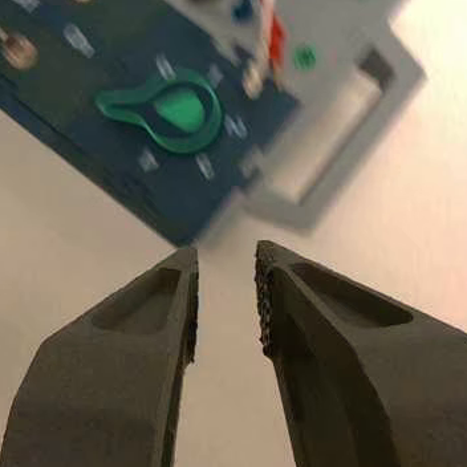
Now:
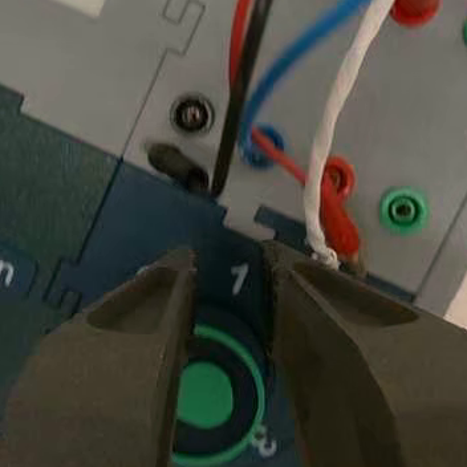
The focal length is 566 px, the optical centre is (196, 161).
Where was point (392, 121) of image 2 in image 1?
[310, 18]
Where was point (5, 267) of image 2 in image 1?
[89, 48]
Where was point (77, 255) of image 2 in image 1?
[131, 48]
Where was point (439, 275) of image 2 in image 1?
[318, 97]
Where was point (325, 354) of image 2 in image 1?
on the gripper
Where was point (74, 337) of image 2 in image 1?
on the gripper
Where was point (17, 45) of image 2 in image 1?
out of view
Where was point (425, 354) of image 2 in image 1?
on the gripper
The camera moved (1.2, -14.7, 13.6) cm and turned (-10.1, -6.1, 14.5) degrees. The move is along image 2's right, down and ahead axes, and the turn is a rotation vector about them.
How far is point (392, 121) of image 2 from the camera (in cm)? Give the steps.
Same point in image 1: (310, 18)
Lens distortion: small
Without the rotation = (310, 18) rotated by (10.1, 6.1, -14.5) degrees = (327, -134)
Shift in y = -134 - 121 = -255 px
Pixels from centre = -134 - 161 = -295 px
Depth = (focal length · move down - pixels from centre · move ahead) / shift = (566 · (-14.7) - (-295) · 13.6) / (-255) = (-8320.2 - (-4012)) / (-255) = -4308.2 / (-255) = 16.9 cm
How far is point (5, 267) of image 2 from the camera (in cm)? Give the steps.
Same point in image 1: (89, 48)
Lens distortion: small
Without the rotation = (89, 48) rotated by (10.1, 6.1, -14.5) degrees = (108, -32)
Shift in y = -32 - 267 = -299 px
Pixels from centre = -32 - 161 = -193 px
Depth = (focal length · move down - pixels from centre · move ahead) / shift = (566 · (-14.7) - (-193) · 13.6) / (-299) = (-8320.2 - (-2624.8)) / (-299) = -5695.4 / (-299) = 19.0 cm
